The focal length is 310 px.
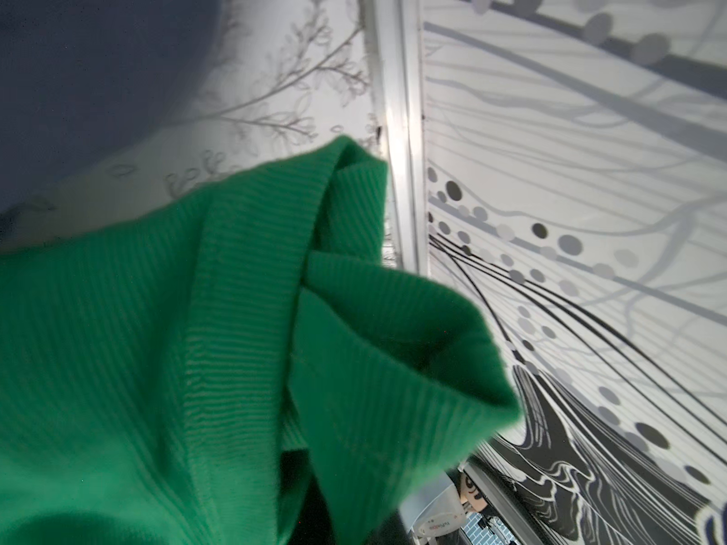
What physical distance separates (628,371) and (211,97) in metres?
0.251

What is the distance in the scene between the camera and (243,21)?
0.297 ft

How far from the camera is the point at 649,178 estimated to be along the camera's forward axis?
13.5cm

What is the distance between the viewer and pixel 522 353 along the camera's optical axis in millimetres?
266

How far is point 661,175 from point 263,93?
160 millimetres

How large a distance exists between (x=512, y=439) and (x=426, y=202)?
0.929 feet

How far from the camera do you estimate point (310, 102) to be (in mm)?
115

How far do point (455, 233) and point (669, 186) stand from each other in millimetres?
136

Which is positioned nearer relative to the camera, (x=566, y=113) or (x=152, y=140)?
(x=152, y=140)

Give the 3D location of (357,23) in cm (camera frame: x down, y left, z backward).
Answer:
(-8.5, 0.3, -11.1)

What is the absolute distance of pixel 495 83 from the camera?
0.554 ft

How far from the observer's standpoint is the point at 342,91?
0.121 m

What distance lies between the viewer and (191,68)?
8.8cm

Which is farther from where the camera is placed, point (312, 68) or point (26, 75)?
point (312, 68)

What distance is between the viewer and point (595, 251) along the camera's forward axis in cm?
17.0

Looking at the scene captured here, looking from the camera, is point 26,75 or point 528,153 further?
point 528,153

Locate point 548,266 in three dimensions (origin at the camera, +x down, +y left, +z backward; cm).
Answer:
(-0.4, -11.6, -20.0)

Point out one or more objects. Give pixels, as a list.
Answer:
- green cloth [246, 354]
